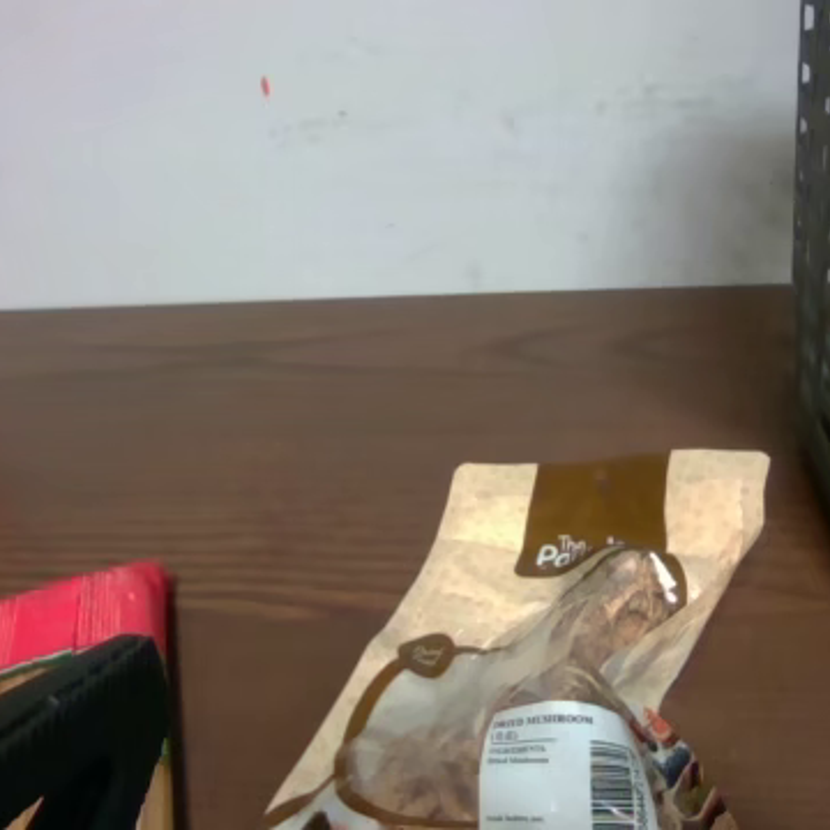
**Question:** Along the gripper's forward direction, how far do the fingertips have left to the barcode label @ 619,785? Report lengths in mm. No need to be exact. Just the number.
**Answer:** 68

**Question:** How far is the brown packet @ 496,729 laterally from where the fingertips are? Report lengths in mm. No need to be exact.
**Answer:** 6 left

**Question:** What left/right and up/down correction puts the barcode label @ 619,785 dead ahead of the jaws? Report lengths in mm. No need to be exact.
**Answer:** 28 right / 108 down

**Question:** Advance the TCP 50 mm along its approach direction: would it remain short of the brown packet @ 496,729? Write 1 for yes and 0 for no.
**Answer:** 1

